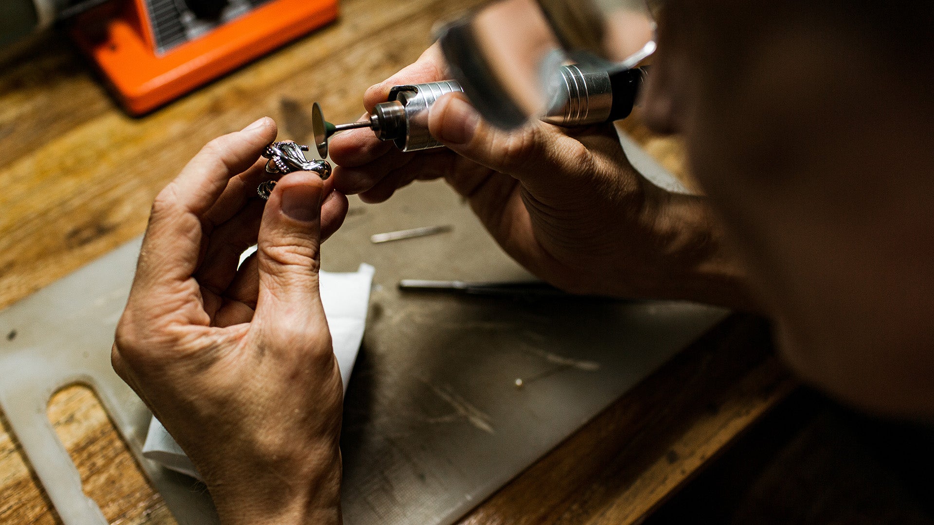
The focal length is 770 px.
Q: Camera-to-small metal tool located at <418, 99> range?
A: Roughly 29.5cm
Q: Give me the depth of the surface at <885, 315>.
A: Roughly 17.8cm
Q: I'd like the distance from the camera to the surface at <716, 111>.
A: Roughly 17.9cm
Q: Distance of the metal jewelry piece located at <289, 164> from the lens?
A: Roughly 31.0cm
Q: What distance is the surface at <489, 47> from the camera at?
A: Roughly 20.8cm
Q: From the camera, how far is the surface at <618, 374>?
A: Roughly 38.5cm
